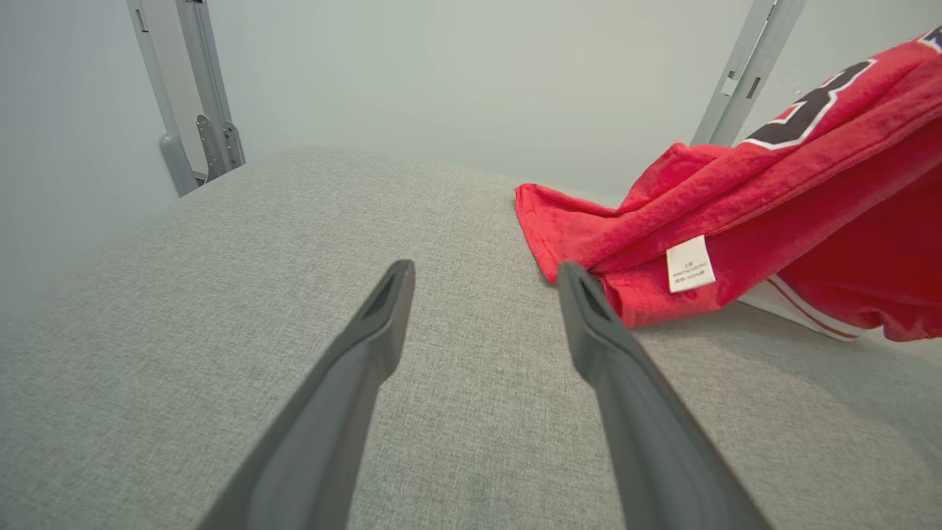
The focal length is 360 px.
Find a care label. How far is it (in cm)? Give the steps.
Position in the image: (690, 263)
Endpoints: (681, 243), (693, 288)
Apparent size = sqrt((693 - 681)**2 + (288 - 243)**2) = 47 px
Physical size ~ 2.9 cm
Distance from the camera = focal length * physical size / apparent size = 360 * 2.9 / 47 = 22.2 cm
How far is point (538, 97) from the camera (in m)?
0.66
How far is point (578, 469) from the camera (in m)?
0.17
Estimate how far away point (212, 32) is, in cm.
70.6
